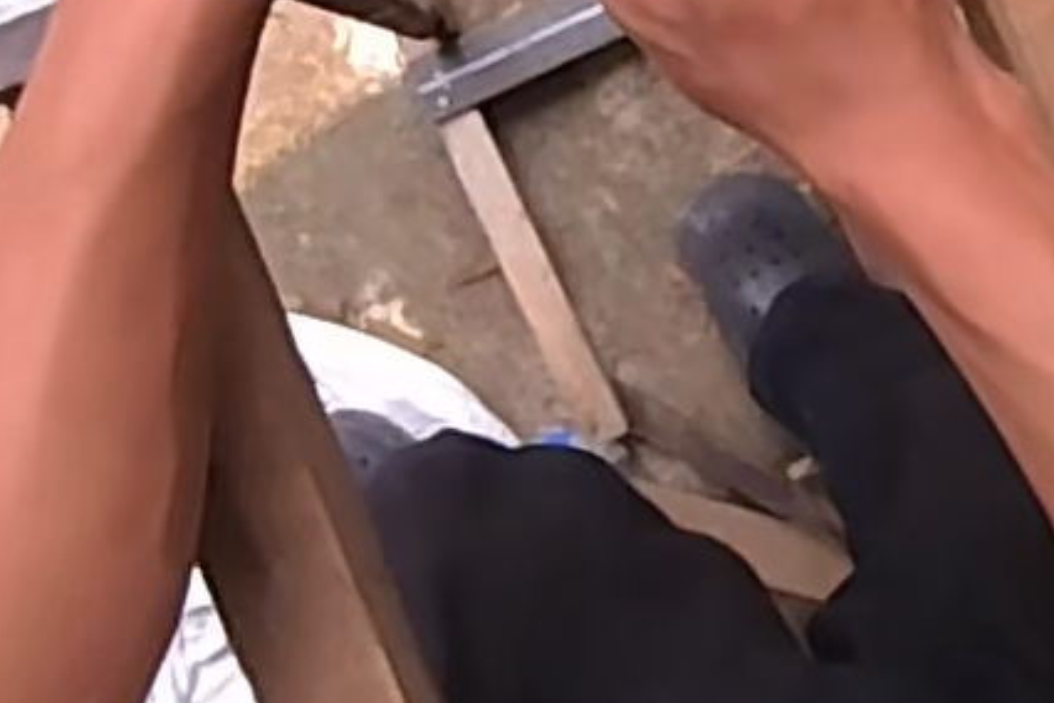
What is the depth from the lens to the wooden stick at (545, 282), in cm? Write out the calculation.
Edges: (456, 117), (614, 449)
Real span across the view ≈ 30.9 cm
Apparent span = √((614 − 456)² + (449 − 117)²) = 368 px
Focal length ≈ 1580 px
Depth = focal length × real span / apparent span = 1580 × 30.9 / 368 = 132.7 cm
